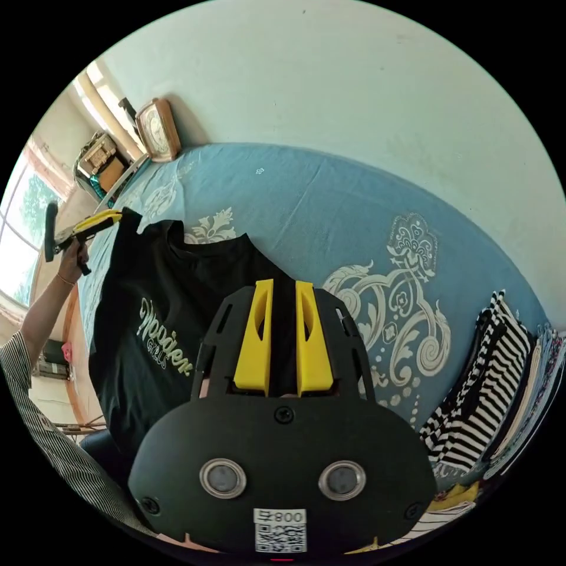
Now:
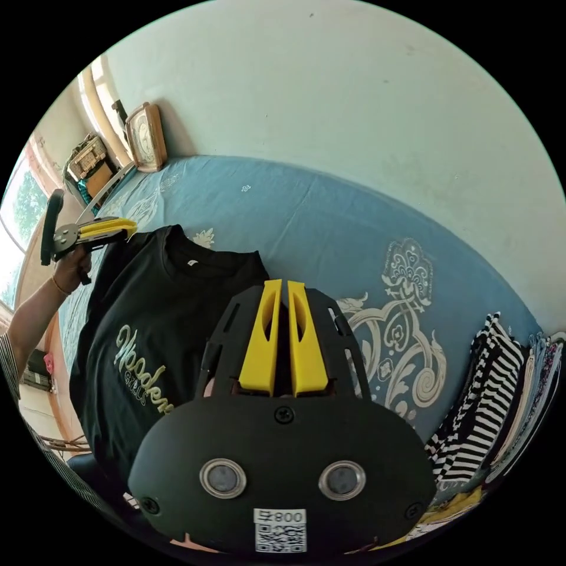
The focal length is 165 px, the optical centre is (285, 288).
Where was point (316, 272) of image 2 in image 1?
[326, 242]
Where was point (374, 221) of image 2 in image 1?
[380, 198]
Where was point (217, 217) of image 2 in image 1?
[234, 198]
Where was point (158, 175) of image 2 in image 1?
[174, 164]
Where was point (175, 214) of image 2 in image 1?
[194, 197]
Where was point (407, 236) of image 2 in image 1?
[412, 212]
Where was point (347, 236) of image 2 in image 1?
[354, 211]
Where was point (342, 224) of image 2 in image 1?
[349, 200]
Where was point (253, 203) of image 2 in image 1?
[267, 184]
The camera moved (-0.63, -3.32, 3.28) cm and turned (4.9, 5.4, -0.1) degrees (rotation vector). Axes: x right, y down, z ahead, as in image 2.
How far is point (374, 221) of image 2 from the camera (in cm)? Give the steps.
Match in image 1: (380, 198)
Lens distortion: too large to triangulate
Estimated depth ≈ 31.8 cm
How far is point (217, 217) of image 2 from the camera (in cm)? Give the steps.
Match in image 1: (234, 198)
Lens distortion: too large to triangulate
Estimated depth ≈ 36.5 cm
